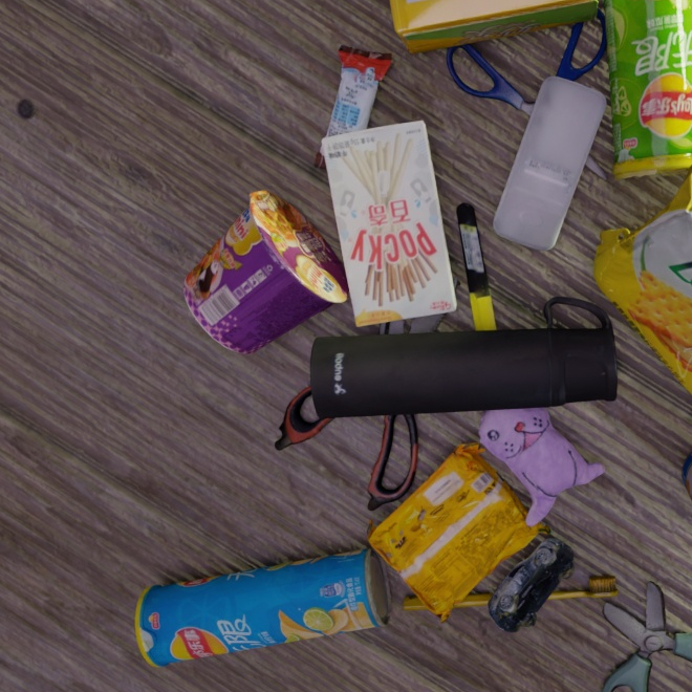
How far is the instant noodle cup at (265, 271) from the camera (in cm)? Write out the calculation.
Edge pixels: (315, 228), (209, 335)
True span across the line of sight ≈ 12.4 cm
Span in the image = √((315 − 209)² + (335 − 228)²) = 151 px
Focal length ≈ 960 px
Depth = focal length × true span / span in the image = 960 × 12.4 / 151 = 78.8 cm
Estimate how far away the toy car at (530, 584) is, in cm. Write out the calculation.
Edge pixels: (561, 540), (500, 628)
True span across the line of sight ≈ 9.1 cm
Span in the image = √((561 − 500)² + (628 − 540)²) = 107 px
Depth = focal length × true span / span in the image = 960 × 9.1 / 107 = 81.6 cm
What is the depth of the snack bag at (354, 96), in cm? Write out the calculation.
Edge pixels: (359, 48), (346, 133)
True span across the line of sight ≈ 7.1 cm
Span in the image = √((359 − 346)² + (133 − 48)²) = 86 px
Depth = focal length × true span / span in the image = 960 × 7.1 / 86 = 79.3 cm
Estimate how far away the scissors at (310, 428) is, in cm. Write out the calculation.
Edge pixels: (404, 318), (370, 510)
True span across the line of sight ≈ 16.9 cm
Span in the image = √((404 − 370)² + (510 − 318)²) = 195 px
Depth = focal length × true span / span in the image = 960 × 16.9 / 195 = 83.2 cm
